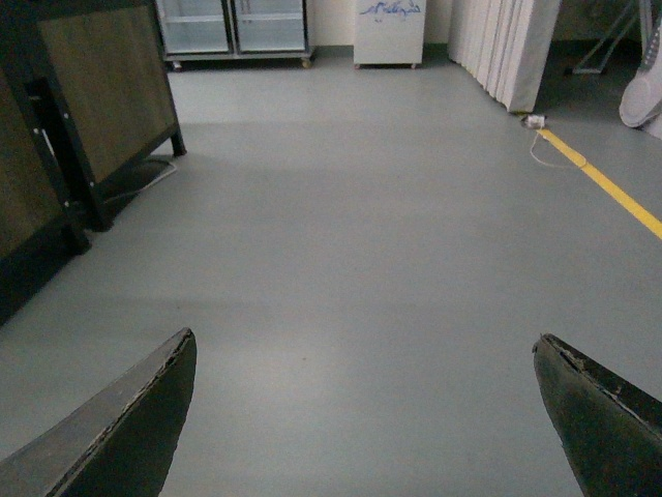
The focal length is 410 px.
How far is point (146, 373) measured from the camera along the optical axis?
3.11 inches

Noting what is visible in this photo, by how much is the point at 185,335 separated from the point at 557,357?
0.270 feet

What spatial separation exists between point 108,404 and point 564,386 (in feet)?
0.295

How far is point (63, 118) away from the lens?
1096mm

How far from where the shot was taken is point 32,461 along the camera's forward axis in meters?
0.060

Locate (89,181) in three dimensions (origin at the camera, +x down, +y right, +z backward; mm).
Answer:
(-210, -706, -1192)

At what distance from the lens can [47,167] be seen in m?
1.070

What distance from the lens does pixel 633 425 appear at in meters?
0.070

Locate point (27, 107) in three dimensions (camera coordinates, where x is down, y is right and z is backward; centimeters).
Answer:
(-36.2, -75.1, -100.7)

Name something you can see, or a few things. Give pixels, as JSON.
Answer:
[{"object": "dark wooden cabinet", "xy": [94, 115]}]

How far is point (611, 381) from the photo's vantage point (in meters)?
0.078

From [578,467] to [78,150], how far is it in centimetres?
135.1

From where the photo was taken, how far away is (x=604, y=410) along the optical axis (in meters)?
0.076

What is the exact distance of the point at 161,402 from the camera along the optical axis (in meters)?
0.080
